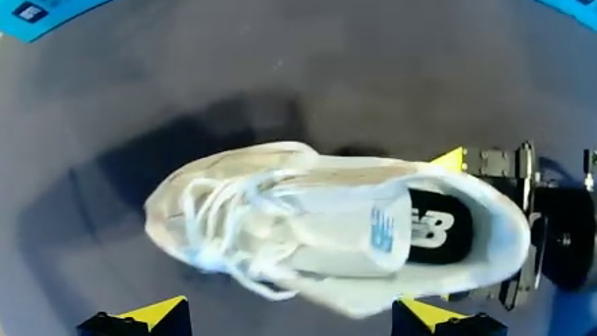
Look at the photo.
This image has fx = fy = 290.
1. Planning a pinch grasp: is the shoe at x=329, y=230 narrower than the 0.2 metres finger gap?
yes
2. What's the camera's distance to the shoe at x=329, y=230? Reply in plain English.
Looking through the camera, the shoe at x=329, y=230 is about 164 millimetres away.
